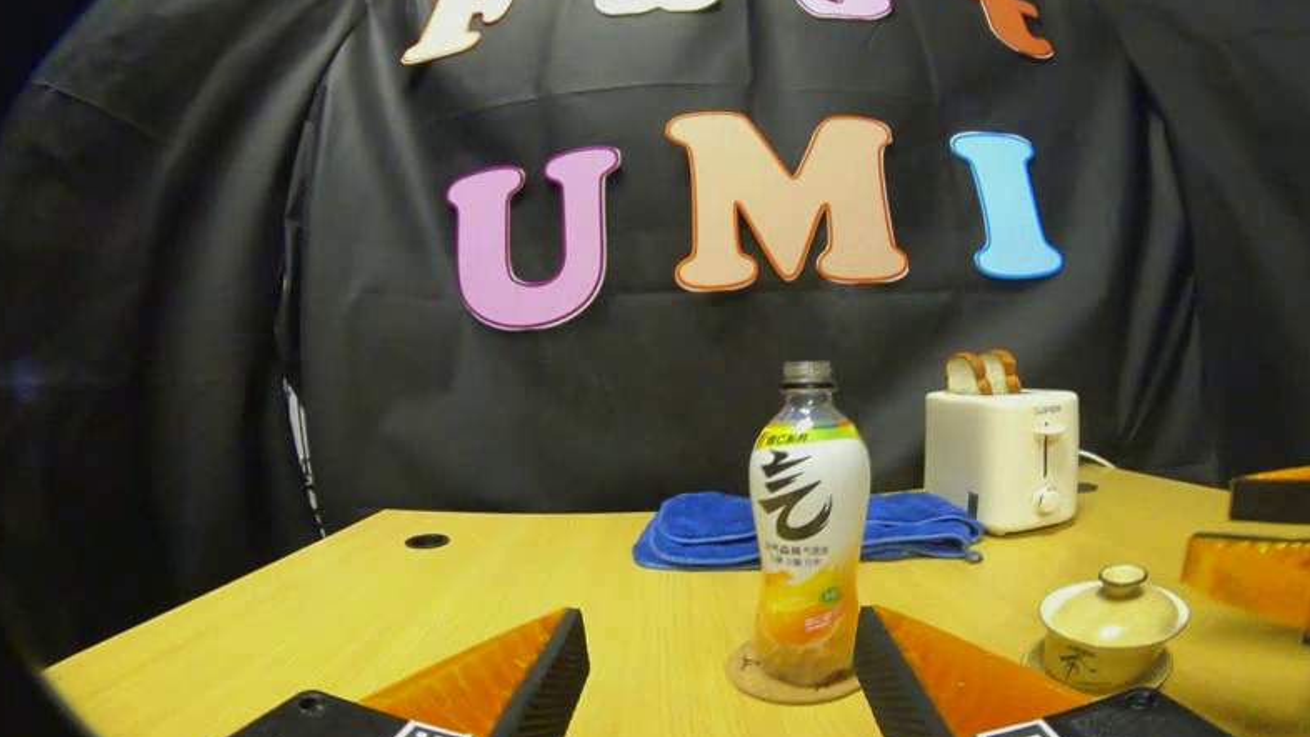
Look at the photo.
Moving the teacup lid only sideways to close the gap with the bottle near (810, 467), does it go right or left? left
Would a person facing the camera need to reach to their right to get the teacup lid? no
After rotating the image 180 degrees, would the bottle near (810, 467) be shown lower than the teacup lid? yes
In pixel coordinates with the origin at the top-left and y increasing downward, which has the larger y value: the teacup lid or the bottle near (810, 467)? the teacup lid
